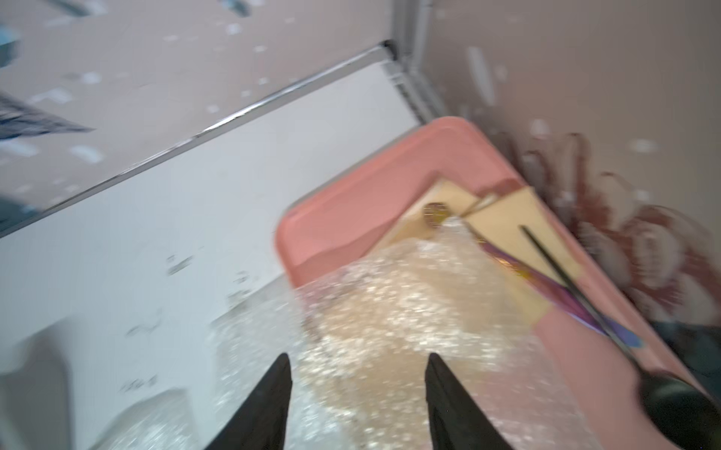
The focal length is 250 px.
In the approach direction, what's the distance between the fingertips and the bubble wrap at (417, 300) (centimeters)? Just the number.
13.1
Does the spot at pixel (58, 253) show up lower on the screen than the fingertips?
no
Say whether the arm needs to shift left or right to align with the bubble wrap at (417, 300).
right
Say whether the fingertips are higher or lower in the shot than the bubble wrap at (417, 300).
lower
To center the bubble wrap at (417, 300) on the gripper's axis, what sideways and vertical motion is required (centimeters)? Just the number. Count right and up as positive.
(5.7, -9.0)
